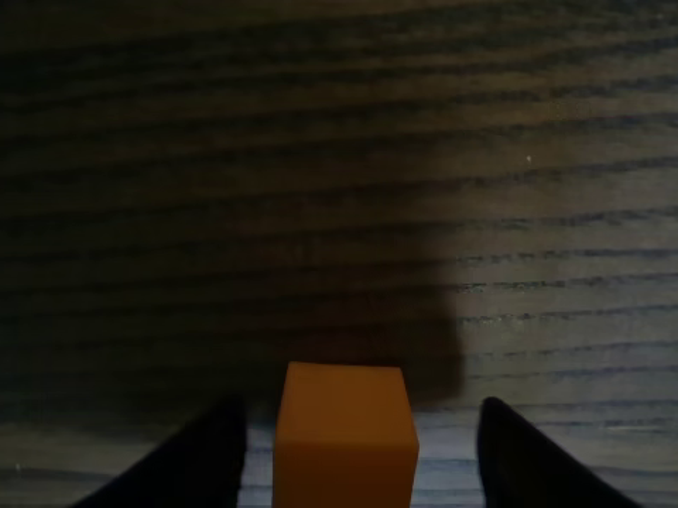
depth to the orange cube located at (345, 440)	8 centimeters
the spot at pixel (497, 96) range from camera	9 centimeters
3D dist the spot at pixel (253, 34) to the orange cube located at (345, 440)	7 centimeters
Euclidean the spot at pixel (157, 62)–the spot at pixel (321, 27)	3 centimeters
